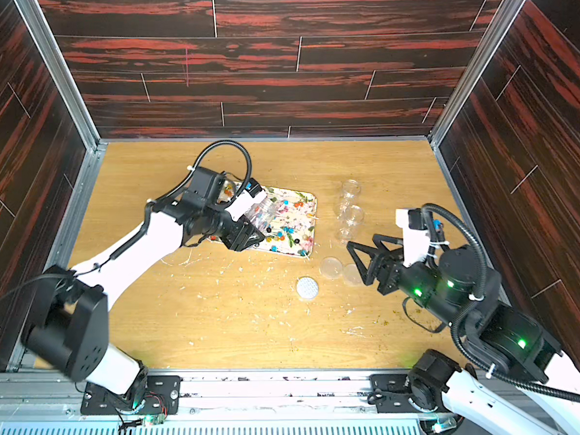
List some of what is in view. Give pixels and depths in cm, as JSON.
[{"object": "clear plastic jar lid", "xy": [330, 267], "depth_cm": 93.4}, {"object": "metal front rail frame", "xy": [216, 402], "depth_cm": 75.0}]
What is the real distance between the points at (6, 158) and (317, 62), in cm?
82.6
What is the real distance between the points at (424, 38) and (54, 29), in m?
0.99
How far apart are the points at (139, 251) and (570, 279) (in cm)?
86.0
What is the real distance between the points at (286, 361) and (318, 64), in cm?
77.0
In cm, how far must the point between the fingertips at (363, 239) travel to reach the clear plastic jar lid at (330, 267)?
29.4
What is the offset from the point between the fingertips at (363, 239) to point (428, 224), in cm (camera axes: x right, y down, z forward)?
4.9, -4.9, -14.1
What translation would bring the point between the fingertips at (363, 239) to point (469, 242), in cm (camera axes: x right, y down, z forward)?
4.2, -4.3, -25.0
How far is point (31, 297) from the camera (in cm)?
92.6
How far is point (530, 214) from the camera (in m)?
0.84
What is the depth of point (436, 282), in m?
0.49
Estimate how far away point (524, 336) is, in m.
0.46
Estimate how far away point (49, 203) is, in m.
1.00
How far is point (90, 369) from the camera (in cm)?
46.3
